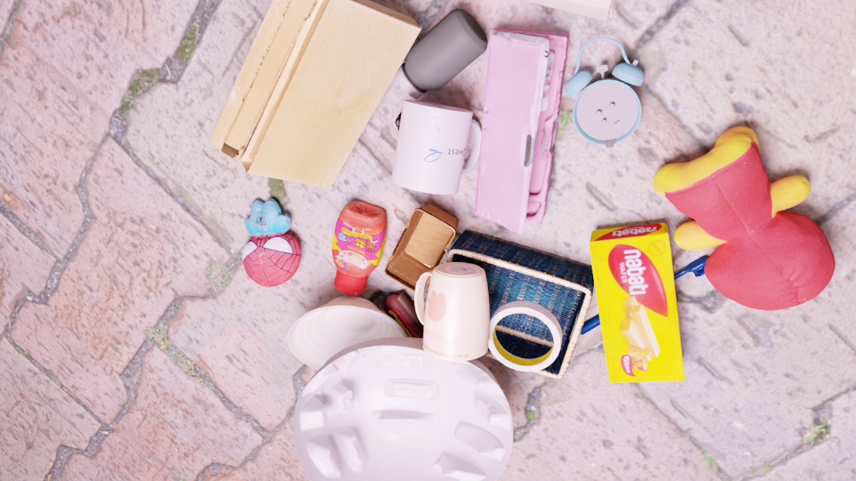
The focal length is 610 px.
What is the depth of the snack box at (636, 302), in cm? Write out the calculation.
Edges: (627, 226), (646, 381)
True size ≈ 19.5 cm
Size in pixels = sqrt((646 - 627)^2 + (381 - 226)^2) = 156 px
Depth = focal length * true size / size in pixels = 610 * 19.5 / 156 = 76.2 cm
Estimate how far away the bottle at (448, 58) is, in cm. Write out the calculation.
Edges: (403, 86), (478, 22)
True size ≈ 11.6 cm
Size in pixels = sqrt((478 - 403)^2 + (86 - 22)^2) = 99 px
Depth = focal length * true size / size in pixels = 610 * 11.6 / 99 = 71.5 cm
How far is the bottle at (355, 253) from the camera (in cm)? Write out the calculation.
Edges: (365, 201), (346, 295)
True size ≈ 13.6 cm
Size in pixels = sqrt((365 - 346)^2 + (295 - 201)^2) = 96 px
Depth = focal length * true size / size in pixels = 610 * 13.6 / 96 = 86.4 cm
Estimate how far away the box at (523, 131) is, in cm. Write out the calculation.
Edges: (530, 30), (510, 230)
True size ≈ 23.8 cm
Size in pixels = sqrt((530 - 510)^2 + (230 - 30)^2) = 201 px
Depth = focal length * true size / size in pixels = 610 * 23.8 / 201 = 72.2 cm
